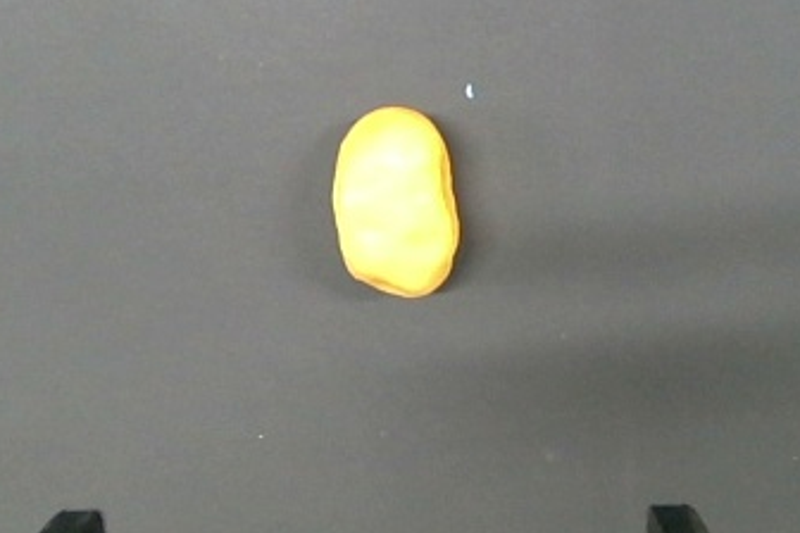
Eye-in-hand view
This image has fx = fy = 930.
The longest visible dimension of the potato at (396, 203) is 9.3 cm.
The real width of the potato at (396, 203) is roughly 6.0 cm.
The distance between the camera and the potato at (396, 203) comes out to 43.3 cm.
